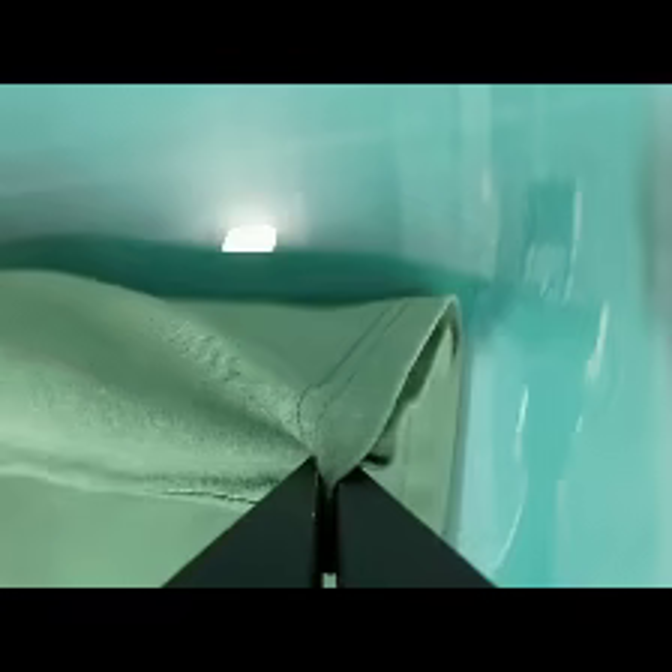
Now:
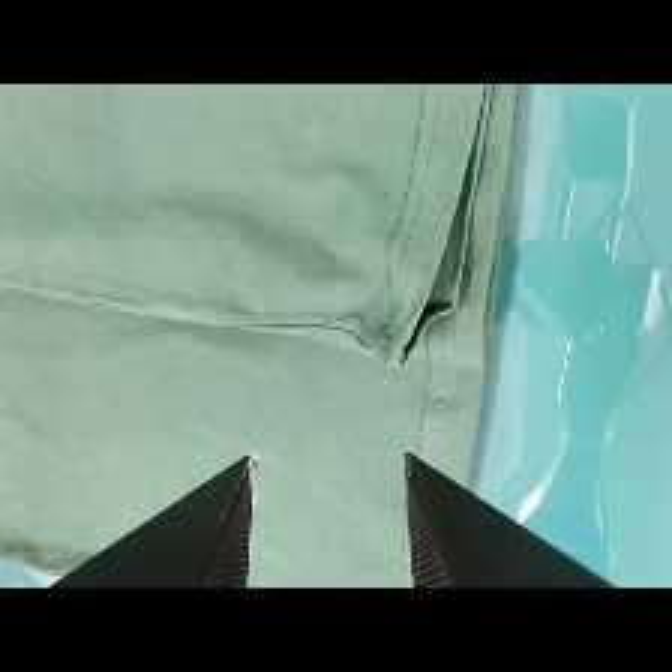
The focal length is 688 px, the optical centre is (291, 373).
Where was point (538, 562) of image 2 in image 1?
on the gripper
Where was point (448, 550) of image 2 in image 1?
on the gripper
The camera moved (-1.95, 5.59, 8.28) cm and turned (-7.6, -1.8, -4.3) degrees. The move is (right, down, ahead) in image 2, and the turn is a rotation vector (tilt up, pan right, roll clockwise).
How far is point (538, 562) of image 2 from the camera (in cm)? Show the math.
In image 1: it moves with the camera, so can't triangulate
Depth ≈ 11.3 cm
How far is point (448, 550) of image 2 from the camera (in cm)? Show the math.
In image 1: it moves with the camera, so can't triangulate
Depth ≈ 13.3 cm
